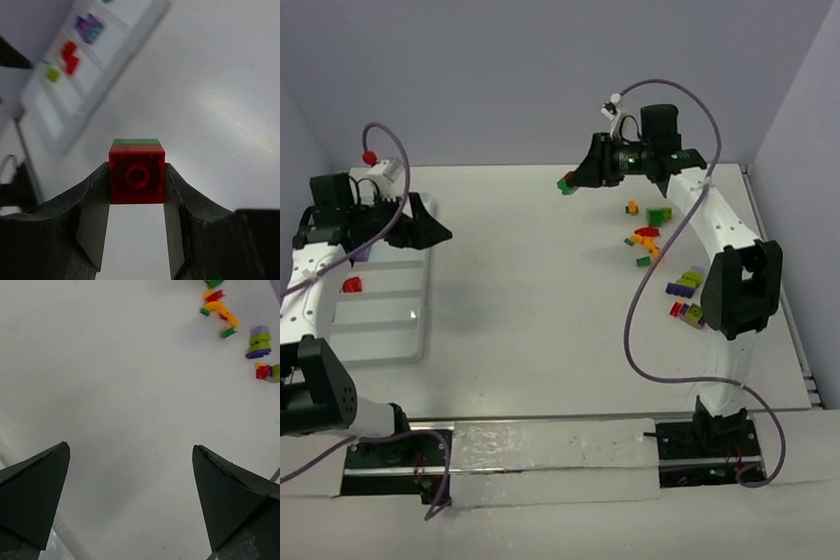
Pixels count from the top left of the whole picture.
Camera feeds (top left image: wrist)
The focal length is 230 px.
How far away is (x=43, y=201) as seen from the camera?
0.62 meters

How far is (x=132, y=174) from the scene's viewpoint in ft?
0.43

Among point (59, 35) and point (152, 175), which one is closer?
point (152, 175)

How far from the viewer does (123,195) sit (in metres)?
0.13

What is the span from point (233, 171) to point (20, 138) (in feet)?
2.25

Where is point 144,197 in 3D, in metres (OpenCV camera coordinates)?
(0.003, 0.033, 0.133)

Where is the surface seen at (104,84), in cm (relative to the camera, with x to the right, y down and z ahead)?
(-8.0, -12.7, 52.2)

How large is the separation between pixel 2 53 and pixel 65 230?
39.1 centimetres

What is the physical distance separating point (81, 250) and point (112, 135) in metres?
0.43

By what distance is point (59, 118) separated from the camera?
0.63 m

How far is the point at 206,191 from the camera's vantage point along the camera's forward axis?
0.35 m

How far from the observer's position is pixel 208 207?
0.08m

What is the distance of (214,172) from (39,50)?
0.63m

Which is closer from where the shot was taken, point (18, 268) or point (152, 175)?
point (18, 268)

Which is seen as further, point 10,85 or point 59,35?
point 10,85

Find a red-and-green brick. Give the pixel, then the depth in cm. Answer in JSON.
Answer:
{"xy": [136, 182], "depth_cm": 13.2}

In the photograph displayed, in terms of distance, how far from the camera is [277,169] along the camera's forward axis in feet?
0.98

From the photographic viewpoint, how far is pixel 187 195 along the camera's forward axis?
9.0 cm
